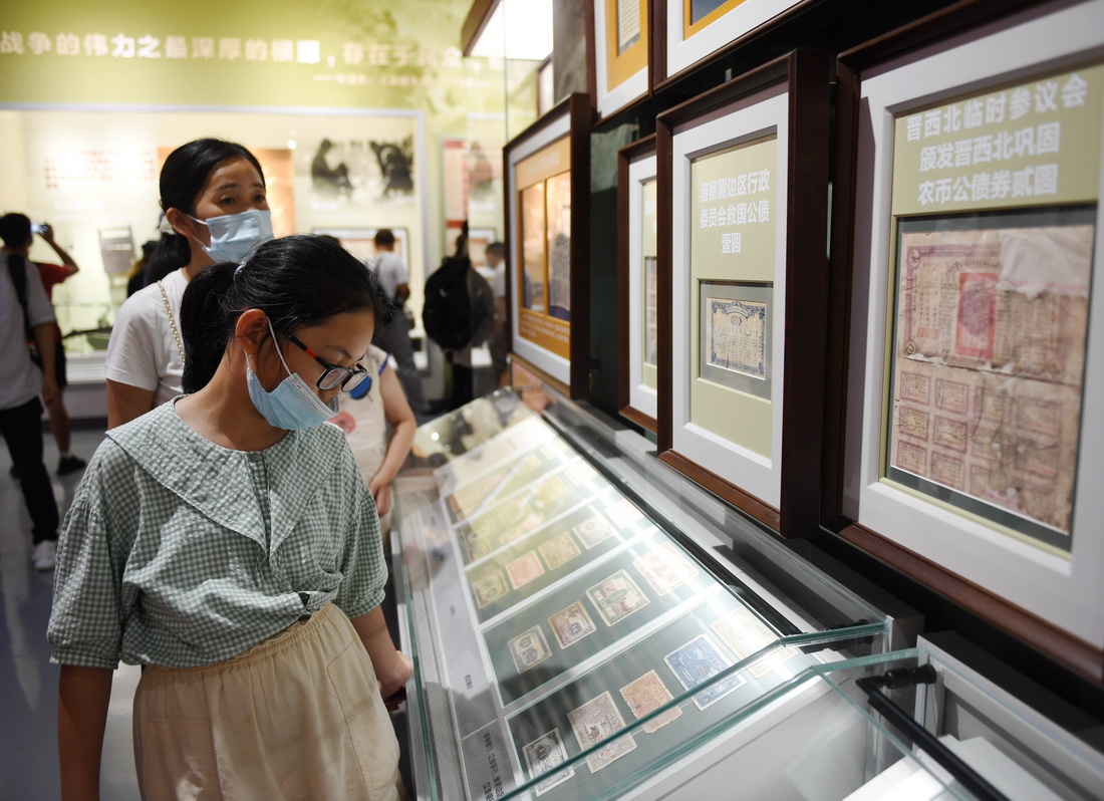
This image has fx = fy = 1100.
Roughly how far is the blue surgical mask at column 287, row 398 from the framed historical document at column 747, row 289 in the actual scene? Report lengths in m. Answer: 0.68 m.
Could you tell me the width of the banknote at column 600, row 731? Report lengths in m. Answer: 0.07 m.
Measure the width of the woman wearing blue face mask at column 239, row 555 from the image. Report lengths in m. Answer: 0.45 m.
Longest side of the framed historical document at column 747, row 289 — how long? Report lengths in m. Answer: 0.63 m.
